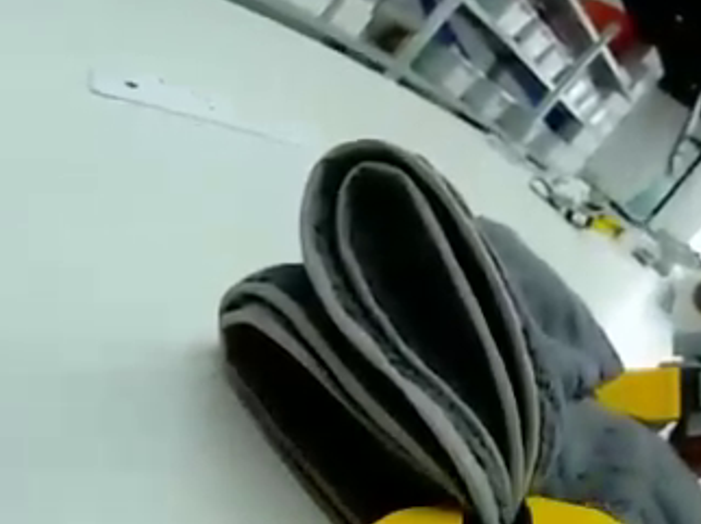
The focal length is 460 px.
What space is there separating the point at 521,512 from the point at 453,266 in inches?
2.34

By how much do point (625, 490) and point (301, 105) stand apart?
0.449m

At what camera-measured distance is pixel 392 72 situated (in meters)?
2.451

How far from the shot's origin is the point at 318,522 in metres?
0.123

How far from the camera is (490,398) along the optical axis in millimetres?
98

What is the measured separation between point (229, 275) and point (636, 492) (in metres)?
0.186

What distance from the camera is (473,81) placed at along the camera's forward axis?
2.969 meters

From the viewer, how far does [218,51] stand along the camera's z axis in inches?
18.60

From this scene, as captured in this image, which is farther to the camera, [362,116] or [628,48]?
[628,48]

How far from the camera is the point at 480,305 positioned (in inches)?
4.16

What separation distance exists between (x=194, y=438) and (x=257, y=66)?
18.60 inches

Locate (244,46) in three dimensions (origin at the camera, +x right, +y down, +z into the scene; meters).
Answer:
(-0.156, -0.279, 0.557)

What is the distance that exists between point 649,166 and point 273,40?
5.655 m

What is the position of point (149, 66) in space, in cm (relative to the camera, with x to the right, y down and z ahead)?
(-17.4, -15.6, 32.8)

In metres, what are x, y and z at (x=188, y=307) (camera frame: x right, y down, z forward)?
(-0.063, 0.016, 0.169)

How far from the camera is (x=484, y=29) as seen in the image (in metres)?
3.246

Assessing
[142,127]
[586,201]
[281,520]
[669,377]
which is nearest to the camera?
[281,520]

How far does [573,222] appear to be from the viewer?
3.234 feet

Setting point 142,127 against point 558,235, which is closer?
point 142,127

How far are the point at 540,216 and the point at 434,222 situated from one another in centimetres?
78.1

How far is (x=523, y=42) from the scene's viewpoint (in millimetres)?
2764

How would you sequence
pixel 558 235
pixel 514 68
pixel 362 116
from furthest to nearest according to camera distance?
1. pixel 514 68
2. pixel 558 235
3. pixel 362 116

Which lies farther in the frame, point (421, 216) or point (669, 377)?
point (669, 377)
